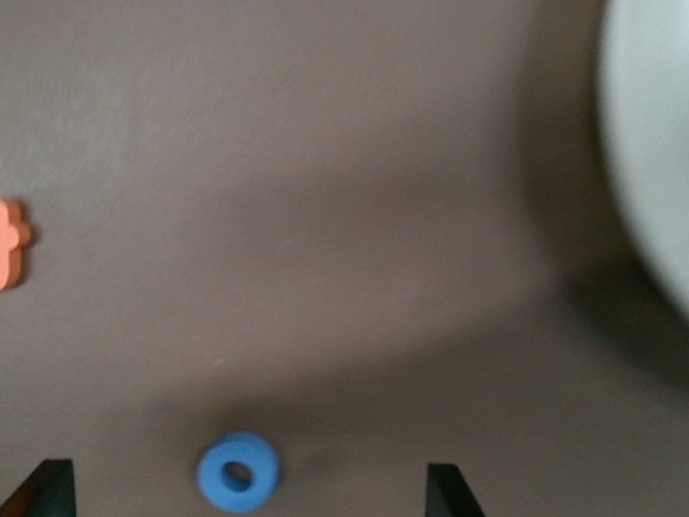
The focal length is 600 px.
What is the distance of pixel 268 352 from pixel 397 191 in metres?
0.066

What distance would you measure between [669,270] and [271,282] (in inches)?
4.48

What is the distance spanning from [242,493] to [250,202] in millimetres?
94

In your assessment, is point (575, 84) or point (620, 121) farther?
point (575, 84)

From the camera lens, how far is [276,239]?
18.7cm

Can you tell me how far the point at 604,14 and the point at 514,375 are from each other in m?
0.113

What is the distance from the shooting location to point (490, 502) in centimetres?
20.5

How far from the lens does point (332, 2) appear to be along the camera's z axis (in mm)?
178

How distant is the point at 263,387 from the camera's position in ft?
0.638

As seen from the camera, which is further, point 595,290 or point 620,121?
point 595,290

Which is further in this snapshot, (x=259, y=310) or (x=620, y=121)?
(x=259, y=310)

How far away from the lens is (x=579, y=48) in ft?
0.599

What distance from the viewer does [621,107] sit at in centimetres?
16.3

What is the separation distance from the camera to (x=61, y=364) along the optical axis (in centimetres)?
18.9

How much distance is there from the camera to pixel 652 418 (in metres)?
0.202

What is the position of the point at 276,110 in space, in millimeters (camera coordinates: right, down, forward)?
(-21, -45, 181)

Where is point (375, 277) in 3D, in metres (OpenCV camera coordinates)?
(0.009, 0.006, 0.191)

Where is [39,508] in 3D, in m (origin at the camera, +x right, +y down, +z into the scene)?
(-0.066, 0.054, 0.123)

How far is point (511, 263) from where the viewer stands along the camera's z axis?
0.630 feet

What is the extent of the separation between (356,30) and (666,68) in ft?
0.287
